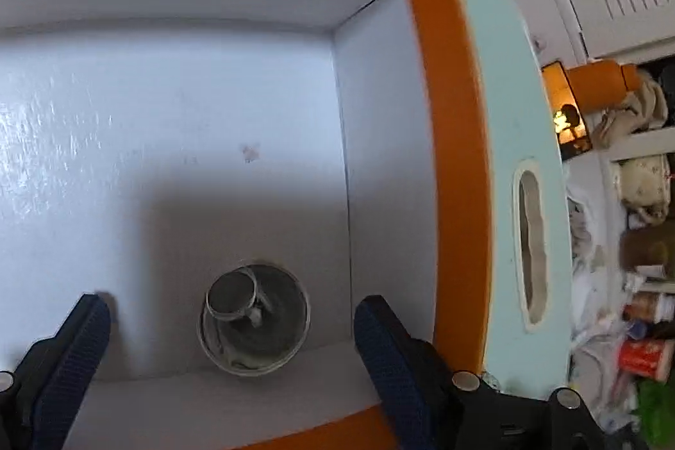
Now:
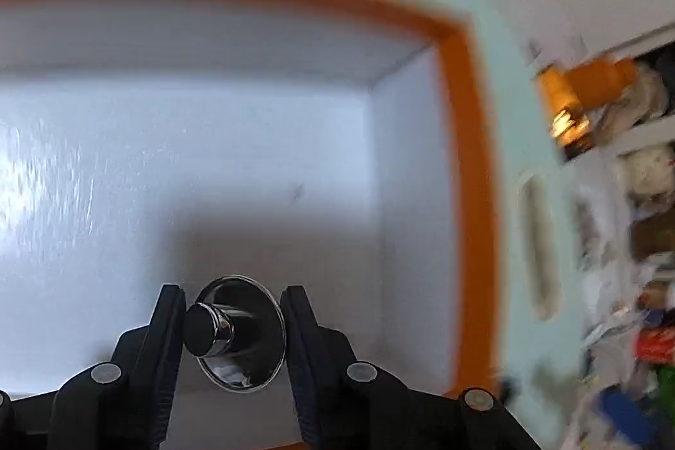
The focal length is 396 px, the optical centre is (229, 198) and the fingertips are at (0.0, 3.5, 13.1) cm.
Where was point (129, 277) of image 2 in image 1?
[82, 258]
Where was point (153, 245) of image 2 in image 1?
[107, 222]
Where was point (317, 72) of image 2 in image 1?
[282, 21]
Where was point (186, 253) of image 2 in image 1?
[141, 230]
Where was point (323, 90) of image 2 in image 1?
[286, 41]
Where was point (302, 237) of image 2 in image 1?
[267, 213]
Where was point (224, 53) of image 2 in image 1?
[199, 3]
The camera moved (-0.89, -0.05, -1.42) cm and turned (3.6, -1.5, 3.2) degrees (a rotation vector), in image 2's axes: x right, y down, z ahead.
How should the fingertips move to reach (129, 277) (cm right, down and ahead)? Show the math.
Same point in image 1: (82, 258)
Lens distortion: too large to triangulate
Depth by eye ≈ 14.0 cm
Right of the camera ≈ -3.7 cm
Down from the camera ≈ 2.9 cm
Offset = (right, down, depth) - fingertips = (-3.7, 2.9, 14.0) - (0.0, 3.5, 13.1) = (-3.7, -0.6, 0.9) cm
Between the fingers? maybe
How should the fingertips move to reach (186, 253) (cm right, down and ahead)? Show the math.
Same point in image 1: (141, 230)
Lens distortion: small
Without the rotation = (141, 230) rotated by (-3.6, 1.5, -3.2) degrees = (154, 260)
Shift in x = 154 - 186 = -32 px
Pixels from centre = 154 - 229 = -75 px
Depth = (focal length · move right - pixels from centre · move ahead) / shift = (396 · (-0.89) - (-75) · (-1.42)) / (-32) = (-352.44 - 106.5) / (-32) = -458.94 / (-32) = 14.3 cm
Right of the camera = (x - centre x) · depth / focal length = (186 - 229) · 14.3 / 396 = -1.6 cm
Down from the camera = (y - centre y) · depth / focal length = (253 - 198) · 14.3 / 396 = 2.0 cm
Offset = (right, down, depth) - fingertips = (-1.6, 2.0, 14.3) - (0.0, 3.5, 13.1) = (-1.6, -1.5, 1.2) cm
Between the fingers? no
